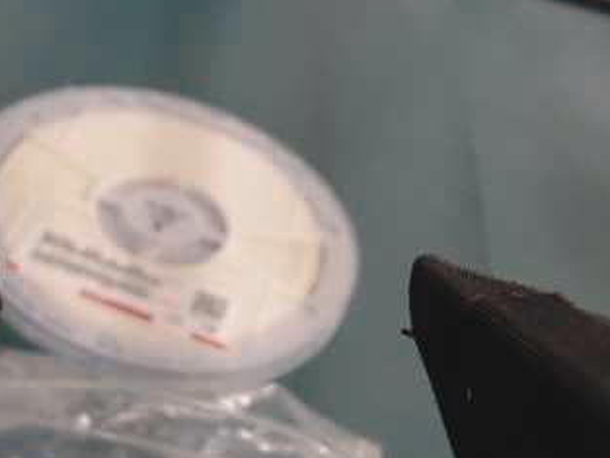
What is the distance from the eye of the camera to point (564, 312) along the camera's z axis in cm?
12.7

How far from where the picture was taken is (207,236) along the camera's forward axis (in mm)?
472

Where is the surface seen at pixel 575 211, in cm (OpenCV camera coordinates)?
(12.3, -0.8, 56.9)

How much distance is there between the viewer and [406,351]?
1.532ft

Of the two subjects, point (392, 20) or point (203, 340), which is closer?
point (203, 340)

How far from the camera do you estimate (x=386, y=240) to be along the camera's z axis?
0.510 m

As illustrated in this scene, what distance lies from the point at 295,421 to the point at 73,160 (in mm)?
138

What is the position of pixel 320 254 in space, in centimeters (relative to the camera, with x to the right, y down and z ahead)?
(0.6, 1.0, 48.5)

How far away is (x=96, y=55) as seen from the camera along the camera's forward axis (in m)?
0.541

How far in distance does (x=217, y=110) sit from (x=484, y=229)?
12.6 centimetres

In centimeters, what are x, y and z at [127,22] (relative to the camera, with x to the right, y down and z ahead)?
(-8.1, -9.5, 56.6)

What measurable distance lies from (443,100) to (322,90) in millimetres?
64

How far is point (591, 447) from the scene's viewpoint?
0.327 feet

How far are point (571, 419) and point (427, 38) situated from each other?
547 millimetres

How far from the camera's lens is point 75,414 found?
392 mm

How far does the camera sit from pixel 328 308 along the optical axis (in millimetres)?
465

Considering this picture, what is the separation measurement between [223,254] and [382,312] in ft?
0.216

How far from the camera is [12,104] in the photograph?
0.499m

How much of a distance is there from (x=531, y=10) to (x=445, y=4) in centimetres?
5.7

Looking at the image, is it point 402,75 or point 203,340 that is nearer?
point 203,340

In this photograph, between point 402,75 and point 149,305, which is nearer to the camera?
point 149,305
